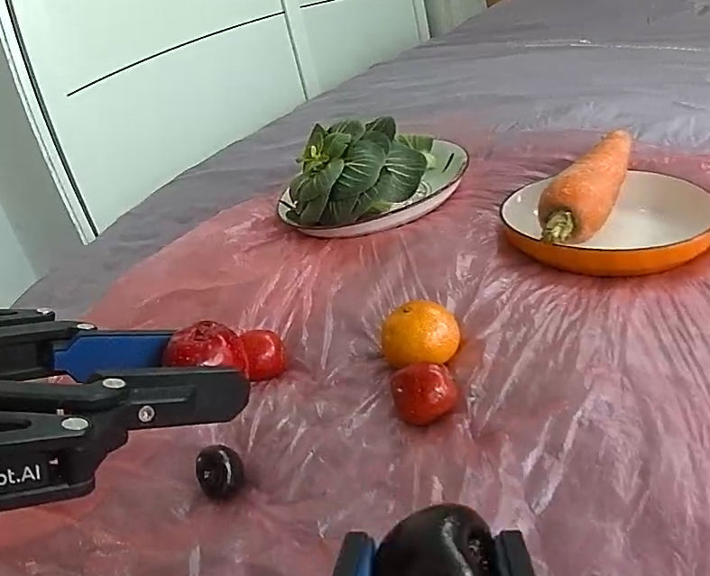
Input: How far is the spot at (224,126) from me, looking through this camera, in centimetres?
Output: 129.7
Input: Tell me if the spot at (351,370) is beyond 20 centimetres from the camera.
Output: yes
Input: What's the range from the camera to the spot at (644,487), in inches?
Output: 7.6
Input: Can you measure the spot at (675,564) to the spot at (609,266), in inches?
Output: 8.4
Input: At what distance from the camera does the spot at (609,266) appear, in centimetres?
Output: 33.3
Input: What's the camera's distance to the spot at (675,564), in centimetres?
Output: 16.0
